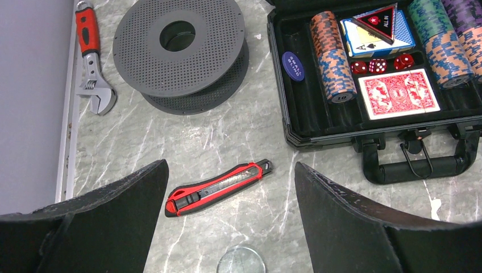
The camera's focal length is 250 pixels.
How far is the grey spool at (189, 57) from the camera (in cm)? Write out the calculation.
True span ≈ 20.5 cm
Edges: (113, 57), (248, 57)
Span in the image = 248 − 113 = 135 px
Depth = focal length × true span ÷ span in the image = 250 × 20.5 ÷ 135 = 38.0 cm
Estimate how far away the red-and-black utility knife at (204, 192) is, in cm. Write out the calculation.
True span ≈ 15.6 cm
Edges: (165, 207), (272, 168)
Span in the image = √((272 − 165)² + (207 − 168)²) = 114 px
Depth = focal length × true span ÷ span in the image = 250 × 15.6 ÷ 114 = 34.2 cm
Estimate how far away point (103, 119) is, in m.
0.408
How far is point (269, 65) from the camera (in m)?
0.399
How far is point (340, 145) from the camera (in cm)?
34.8
